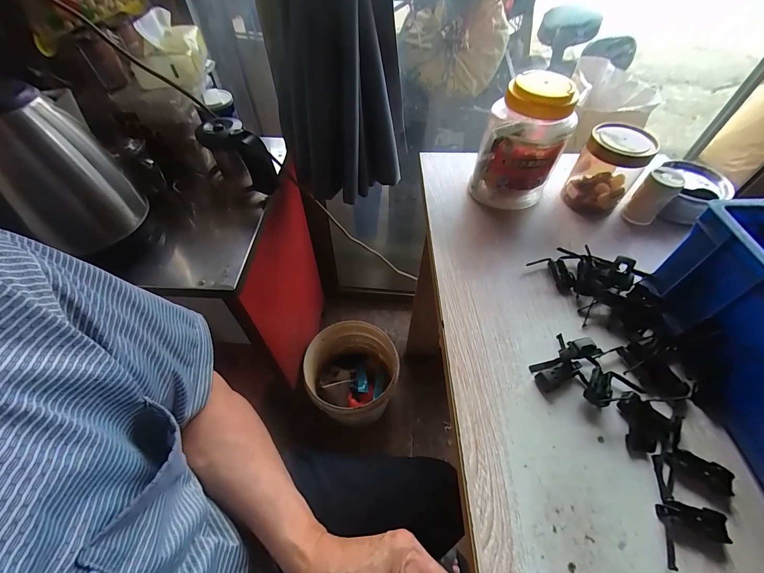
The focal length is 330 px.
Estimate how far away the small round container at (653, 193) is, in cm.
48.8
